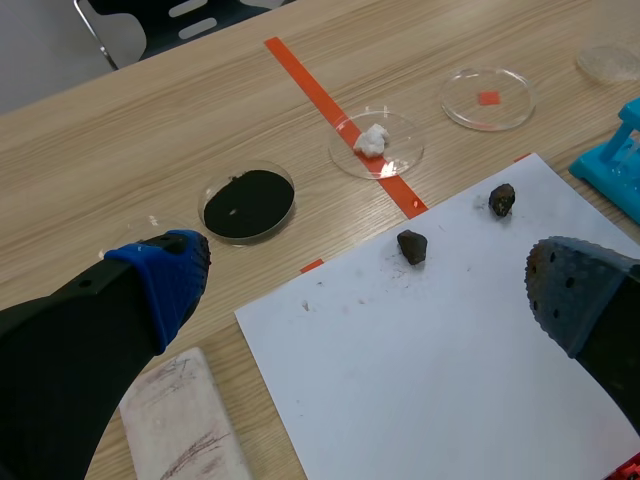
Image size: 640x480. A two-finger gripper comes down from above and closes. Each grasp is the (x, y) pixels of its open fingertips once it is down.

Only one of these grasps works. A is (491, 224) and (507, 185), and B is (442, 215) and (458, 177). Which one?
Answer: A

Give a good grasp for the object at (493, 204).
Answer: [[476, 206], [522, 202]]

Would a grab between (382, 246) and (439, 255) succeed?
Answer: Yes

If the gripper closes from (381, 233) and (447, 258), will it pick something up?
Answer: Yes

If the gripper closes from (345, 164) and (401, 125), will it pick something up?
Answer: Yes

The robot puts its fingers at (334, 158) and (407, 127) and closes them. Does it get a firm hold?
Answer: Yes

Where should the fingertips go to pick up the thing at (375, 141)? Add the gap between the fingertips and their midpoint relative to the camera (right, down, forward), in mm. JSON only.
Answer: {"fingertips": [[334, 149], [409, 138]], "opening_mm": 73, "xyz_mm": [47, -99, 378]}

